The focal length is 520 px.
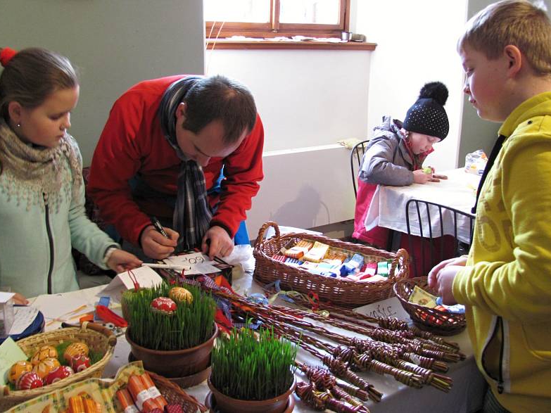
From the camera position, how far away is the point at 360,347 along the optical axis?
4.00ft

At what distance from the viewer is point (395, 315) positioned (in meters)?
1.46

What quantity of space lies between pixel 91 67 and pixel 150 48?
31 cm

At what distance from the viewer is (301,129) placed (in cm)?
409

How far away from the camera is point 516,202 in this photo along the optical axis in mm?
993

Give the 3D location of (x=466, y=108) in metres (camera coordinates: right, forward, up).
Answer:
(1.44, 3.92, 0.73)

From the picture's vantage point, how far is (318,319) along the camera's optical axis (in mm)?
1389

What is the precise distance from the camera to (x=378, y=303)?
1.52 m

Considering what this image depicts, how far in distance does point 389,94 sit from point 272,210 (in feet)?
4.64

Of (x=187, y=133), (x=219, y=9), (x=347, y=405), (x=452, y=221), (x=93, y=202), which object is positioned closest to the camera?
(x=347, y=405)

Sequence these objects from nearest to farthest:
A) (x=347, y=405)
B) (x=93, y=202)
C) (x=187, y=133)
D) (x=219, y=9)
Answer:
1. (x=347, y=405)
2. (x=187, y=133)
3. (x=93, y=202)
4. (x=219, y=9)

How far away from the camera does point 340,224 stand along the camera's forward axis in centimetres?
439

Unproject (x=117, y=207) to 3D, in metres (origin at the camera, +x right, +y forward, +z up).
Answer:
(-0.54, 1.78, 0.00)

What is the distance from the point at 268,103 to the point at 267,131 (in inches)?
7.9

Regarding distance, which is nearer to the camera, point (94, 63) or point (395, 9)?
point (94, 63)

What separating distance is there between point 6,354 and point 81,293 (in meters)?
0.47

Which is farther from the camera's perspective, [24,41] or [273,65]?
[273,65]

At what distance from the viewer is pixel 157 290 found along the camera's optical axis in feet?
3.95

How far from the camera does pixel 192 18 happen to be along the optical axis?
262 cm

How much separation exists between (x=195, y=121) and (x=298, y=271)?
541 mm

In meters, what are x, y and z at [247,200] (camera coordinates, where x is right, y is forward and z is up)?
(-0.11, 1.99, 0.02)

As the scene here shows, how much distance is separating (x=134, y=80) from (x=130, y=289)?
1494 millimetres

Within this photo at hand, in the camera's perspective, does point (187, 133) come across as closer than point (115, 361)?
No
